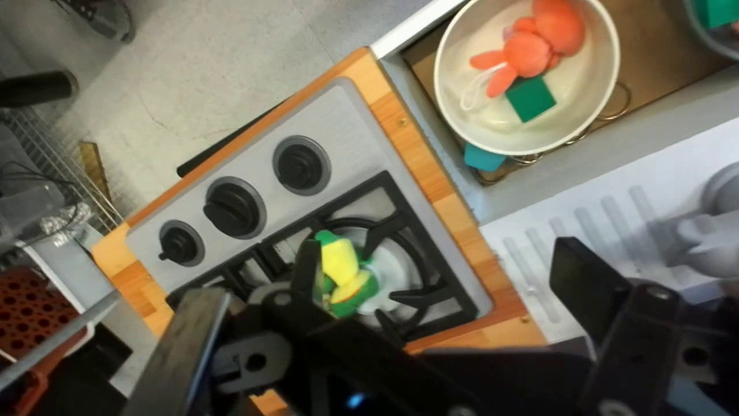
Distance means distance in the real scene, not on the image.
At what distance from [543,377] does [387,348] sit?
0.103ft

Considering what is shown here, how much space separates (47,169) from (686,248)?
1387mm

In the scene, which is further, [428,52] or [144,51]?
[144,51]

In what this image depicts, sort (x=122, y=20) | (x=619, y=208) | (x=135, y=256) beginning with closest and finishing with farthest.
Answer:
(x=619, y=208)
(x=135, y=256)
(x=122, y=20)

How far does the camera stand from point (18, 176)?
107.3 centimetres

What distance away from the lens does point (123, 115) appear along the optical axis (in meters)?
1.108

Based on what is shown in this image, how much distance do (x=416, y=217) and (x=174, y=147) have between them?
0.968 meters

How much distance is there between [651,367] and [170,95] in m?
1.146

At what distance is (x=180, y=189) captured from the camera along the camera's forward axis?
0.393m

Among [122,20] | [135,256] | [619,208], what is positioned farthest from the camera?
[122,20]

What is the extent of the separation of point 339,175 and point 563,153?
7.73 inches

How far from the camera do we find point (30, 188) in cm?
105.5

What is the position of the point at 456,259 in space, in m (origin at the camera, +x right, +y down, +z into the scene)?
(0.068, 0.039, 0.329)

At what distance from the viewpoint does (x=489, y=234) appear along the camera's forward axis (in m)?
0.331

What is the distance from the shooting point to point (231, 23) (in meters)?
0.924

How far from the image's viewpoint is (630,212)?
0.293m

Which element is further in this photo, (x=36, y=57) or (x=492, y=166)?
(x=36, y=57)

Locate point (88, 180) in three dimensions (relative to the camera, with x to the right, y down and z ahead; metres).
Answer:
(-0.775, -0.078, 1.173)

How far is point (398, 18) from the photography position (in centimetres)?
82.7

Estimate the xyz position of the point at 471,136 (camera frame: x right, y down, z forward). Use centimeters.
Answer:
(8.1, -5.7, 33.2)

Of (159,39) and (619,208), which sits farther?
(159,39)

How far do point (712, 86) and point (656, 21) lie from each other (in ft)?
0.210

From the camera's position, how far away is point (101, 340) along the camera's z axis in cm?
145.6
